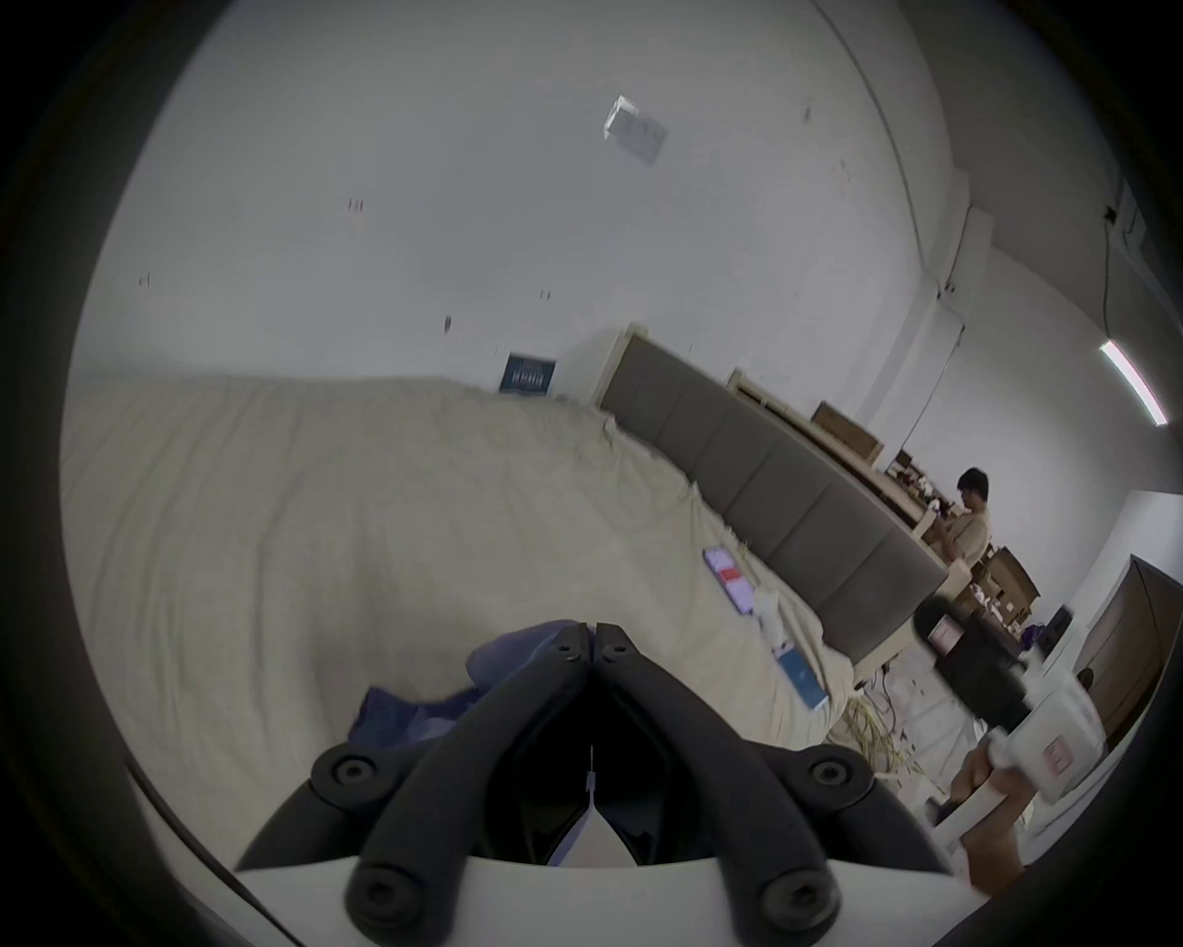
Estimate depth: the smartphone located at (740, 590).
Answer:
25.7in
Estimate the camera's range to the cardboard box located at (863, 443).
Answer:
94.1in
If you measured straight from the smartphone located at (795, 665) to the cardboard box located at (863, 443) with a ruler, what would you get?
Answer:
108.1in
